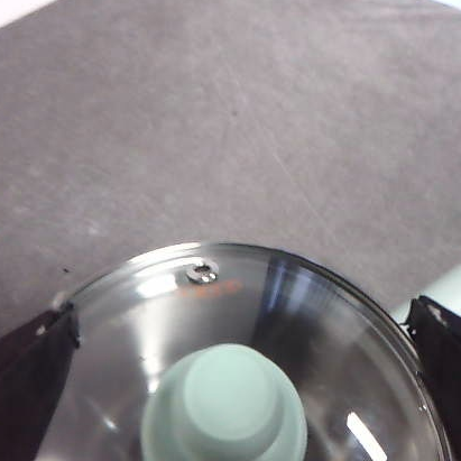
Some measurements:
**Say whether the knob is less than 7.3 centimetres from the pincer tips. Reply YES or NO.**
YES

